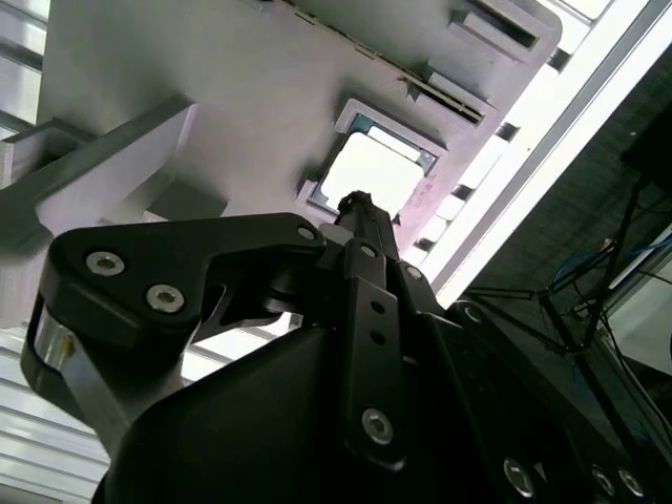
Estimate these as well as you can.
Estimate how far from the lens point (662, 230) is. Use cm. Number only. 114.9
Determine whether point (208, 22) is located at a distance greater than 41 cm from the camera. No
Distance from camera: which is greater, the cpu @ (383, 173) or point (109, 366)? cpu @ (383, 173)
Looking at this photo, what's the depth of the tray @ (211, 63), in cm? Number only. 20.3
